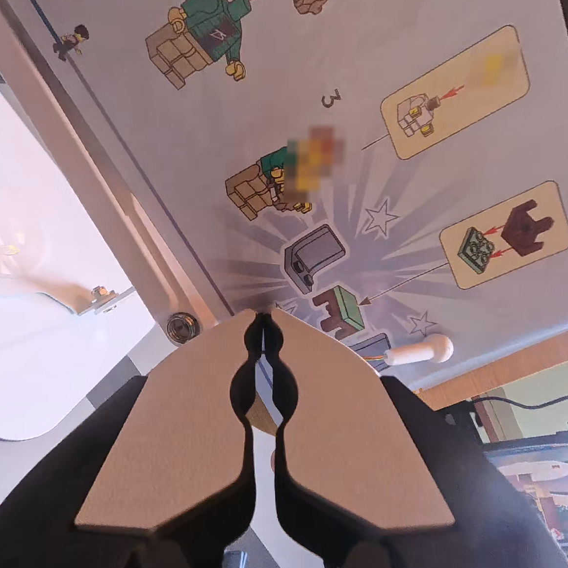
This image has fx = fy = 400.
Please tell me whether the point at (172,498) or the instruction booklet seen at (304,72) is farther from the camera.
I think the instruction booklet seen at (304,72).

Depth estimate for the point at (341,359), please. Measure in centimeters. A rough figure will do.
Somewhere near 10 cm.

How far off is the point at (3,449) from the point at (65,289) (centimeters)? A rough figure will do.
11 cm

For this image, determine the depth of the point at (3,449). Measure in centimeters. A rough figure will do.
Close to 20 cm.

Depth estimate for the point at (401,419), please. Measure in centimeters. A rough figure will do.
Approximately 8 cm.

